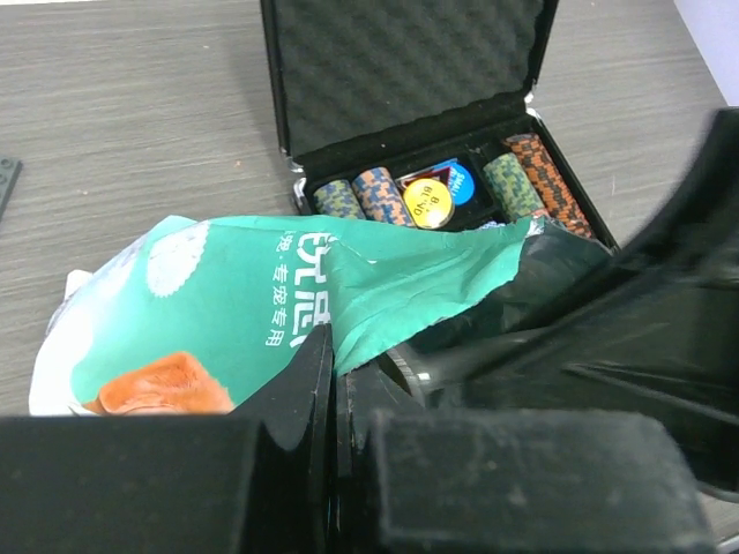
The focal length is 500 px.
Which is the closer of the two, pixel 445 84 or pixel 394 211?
pixel 394 211

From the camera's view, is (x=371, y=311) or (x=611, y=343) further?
(x=611, y=343)

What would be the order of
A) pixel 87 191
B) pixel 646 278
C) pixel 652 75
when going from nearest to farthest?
pixel 646 278 → pixel 87 191 → pixel 652 75

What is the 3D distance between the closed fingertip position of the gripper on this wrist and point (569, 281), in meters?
0.087

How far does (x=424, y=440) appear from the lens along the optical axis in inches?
1.38

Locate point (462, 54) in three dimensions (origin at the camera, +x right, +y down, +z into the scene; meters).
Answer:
(0.091, -0.220, 0.499)

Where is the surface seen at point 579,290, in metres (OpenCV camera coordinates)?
(0.071, 0.005, 0.173)

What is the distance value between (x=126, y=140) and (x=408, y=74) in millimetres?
286

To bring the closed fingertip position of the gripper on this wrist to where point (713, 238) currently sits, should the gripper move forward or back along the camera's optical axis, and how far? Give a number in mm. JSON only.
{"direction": "back", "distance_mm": 18}

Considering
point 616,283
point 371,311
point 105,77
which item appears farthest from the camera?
point 105,77

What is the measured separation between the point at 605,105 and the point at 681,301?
0.607 m

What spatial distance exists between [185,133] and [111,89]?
8.8 cm

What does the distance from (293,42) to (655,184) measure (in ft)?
1.588

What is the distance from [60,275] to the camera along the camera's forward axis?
430 mm

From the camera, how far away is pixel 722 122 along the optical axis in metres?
0.158

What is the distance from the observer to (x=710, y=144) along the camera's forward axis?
160 millimetres

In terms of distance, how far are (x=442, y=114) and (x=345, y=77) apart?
5.13 inches

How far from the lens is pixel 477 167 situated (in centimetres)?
54.7

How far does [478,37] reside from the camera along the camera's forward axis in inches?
19.52

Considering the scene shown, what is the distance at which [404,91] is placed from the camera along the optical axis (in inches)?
19.42

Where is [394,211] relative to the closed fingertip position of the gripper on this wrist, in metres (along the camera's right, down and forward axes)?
(0.035, -0.081, 0.330)

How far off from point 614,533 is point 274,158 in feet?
1.704

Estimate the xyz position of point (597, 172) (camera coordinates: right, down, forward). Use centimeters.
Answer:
(27.6, -12.7, 61.9)

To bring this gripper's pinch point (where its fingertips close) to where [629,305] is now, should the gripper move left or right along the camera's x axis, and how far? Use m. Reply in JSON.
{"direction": "right", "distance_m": 0.085}

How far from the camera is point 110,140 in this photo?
479mm

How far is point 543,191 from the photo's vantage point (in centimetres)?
54.4

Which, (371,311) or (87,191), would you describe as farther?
(87,191)
